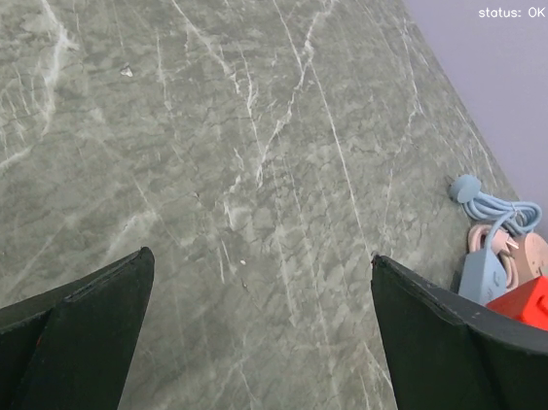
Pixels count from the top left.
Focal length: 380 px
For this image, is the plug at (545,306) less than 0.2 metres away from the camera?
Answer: No
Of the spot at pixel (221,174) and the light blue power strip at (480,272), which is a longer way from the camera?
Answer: The light blue power strip at (480,272)
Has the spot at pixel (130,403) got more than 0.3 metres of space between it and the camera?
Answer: No
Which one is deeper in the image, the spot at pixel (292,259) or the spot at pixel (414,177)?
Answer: The spot at pixel (414,177)
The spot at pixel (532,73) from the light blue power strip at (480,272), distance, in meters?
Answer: 0.407 metres
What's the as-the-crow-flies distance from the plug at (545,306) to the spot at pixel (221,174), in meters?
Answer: 0.252 metres
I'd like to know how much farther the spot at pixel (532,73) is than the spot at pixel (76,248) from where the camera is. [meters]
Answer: 0.410 metres
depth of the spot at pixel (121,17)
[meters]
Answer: 0.289 metres
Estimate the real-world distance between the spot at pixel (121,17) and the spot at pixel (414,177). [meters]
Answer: 0.354 metres
